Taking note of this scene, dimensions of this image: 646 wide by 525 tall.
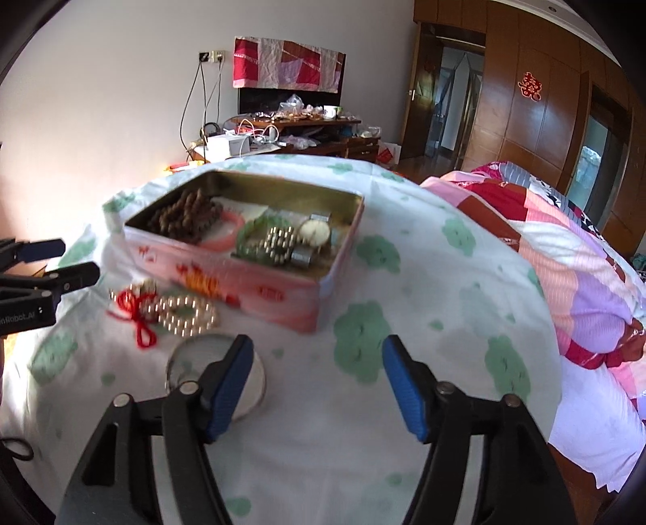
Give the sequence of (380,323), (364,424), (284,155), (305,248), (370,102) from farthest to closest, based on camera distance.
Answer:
(370,102) > (284,155) > (305,248) > (380,323) > (364,424)

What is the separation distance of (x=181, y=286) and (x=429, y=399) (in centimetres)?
18.7

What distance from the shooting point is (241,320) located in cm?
16.8

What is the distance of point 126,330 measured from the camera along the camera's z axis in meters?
0.144

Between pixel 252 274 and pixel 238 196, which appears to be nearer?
pixel 252 274

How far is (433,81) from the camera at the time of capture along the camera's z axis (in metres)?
2.435

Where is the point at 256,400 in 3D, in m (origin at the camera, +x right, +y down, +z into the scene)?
(-0.033, 0.071, 0.125)

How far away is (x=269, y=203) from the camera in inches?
11.27

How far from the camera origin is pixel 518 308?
0.592 feet

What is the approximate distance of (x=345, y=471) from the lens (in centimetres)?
9.4

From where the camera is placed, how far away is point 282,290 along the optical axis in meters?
0.145

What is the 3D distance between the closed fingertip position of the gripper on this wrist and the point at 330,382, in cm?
2.9

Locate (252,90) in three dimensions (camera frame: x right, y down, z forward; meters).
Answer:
(-0.390, -1.140, 1.181)

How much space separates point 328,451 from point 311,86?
1926mm

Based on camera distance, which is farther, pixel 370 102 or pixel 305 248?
pixel 370 102

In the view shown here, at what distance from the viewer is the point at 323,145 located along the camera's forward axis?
151.1cm

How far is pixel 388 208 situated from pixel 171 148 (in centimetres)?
146.3

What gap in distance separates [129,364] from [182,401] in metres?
0.105

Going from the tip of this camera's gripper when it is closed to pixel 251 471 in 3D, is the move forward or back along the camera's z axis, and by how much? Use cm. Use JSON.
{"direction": "back", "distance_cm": 3.8}

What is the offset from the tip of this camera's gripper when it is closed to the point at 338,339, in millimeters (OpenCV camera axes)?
(14, 7, 33)

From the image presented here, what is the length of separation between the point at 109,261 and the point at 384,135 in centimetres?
295.9

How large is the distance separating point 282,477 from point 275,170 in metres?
0.405

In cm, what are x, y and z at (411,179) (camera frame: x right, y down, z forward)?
(101.9, -101.6, 235.3)

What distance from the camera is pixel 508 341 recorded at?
15.3 cm

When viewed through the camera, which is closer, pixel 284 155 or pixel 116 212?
pixel 116 212

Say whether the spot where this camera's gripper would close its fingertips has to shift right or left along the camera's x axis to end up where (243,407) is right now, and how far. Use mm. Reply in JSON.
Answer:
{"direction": "left", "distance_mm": 41}

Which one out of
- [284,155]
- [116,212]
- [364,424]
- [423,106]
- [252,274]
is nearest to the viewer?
[364,424]
